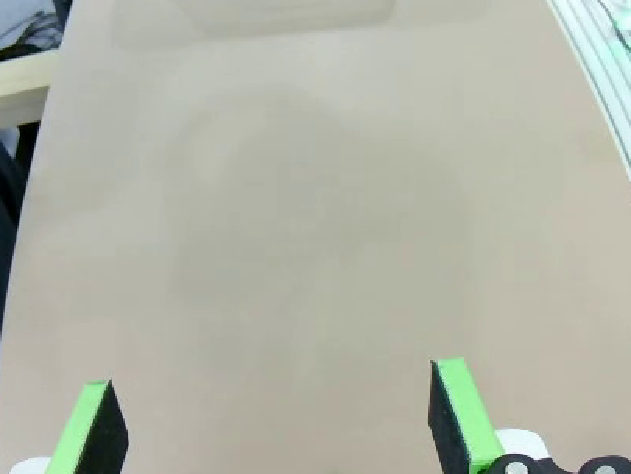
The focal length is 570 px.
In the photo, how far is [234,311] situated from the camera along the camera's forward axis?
17.84 inches

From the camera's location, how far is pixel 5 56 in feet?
6.141

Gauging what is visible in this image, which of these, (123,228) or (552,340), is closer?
(552,340)

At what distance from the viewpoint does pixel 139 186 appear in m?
0.512

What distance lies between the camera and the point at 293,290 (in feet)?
1.510

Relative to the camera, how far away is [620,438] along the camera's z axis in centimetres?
39.1

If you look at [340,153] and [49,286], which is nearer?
[49,286]

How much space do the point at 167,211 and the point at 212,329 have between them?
122 millimetres

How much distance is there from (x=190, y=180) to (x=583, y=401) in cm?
39.3

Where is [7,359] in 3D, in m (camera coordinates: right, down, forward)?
(-0.267, 0.108, 0.434)

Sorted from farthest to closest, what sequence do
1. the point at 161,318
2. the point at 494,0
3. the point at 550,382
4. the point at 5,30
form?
the point at 5,30
the point at 494,0
the point at 161,318
the point at 550,382

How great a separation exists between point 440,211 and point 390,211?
0.145 feet

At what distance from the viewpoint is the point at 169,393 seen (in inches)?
16.65

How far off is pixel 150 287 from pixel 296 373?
0.145 m

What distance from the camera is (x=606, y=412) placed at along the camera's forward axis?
402 mm

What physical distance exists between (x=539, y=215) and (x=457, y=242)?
0.280 ft

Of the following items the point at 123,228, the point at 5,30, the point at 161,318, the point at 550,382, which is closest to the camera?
the point at 550,382

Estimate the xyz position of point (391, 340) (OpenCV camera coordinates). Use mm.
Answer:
(61, 81, 438)

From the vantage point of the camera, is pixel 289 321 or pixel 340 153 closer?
pixel 289 321

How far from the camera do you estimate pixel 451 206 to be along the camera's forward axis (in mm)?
491

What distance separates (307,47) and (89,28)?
0.896ft

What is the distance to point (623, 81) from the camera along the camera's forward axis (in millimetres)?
732

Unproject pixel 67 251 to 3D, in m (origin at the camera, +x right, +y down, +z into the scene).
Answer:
(-0.225, 0.014, 0.482)
